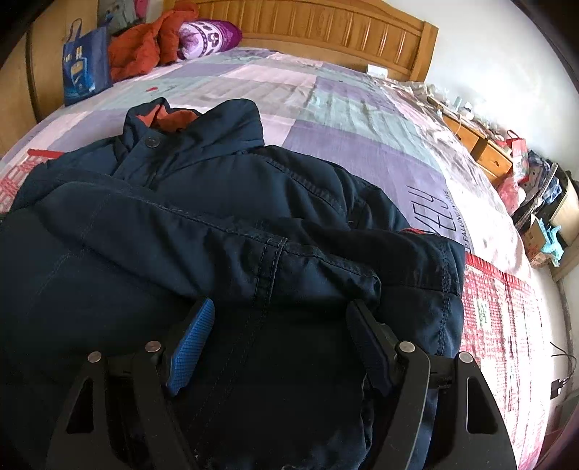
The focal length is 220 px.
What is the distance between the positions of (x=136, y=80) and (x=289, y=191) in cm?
96.3

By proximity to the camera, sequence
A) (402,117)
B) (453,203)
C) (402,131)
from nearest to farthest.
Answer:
(453,203) → (402,131) → (402,117)

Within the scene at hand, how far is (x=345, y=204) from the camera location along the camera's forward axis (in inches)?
7.51

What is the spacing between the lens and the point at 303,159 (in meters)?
0.215

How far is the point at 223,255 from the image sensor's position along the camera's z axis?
11.0cm

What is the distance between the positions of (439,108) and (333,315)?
1.447 m

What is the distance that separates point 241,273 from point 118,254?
76mm

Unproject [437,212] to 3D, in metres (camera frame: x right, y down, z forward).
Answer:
(0.229, -0.044, 0.273)

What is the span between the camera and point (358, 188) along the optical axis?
0.672 feet

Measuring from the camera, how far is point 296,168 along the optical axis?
0.205 meters

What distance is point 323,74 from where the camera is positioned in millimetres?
754

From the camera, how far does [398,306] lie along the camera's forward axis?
4.01 inches

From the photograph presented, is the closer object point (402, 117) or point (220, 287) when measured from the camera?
point (220, 287)

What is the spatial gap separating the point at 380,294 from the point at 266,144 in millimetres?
269

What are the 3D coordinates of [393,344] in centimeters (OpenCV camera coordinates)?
(4.3, 4.0, 7.3)

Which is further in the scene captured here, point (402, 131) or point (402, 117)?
point (402, 117)

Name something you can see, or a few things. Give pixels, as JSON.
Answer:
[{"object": "sleeve", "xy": [203, 231]}]

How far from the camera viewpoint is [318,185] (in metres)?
0.196
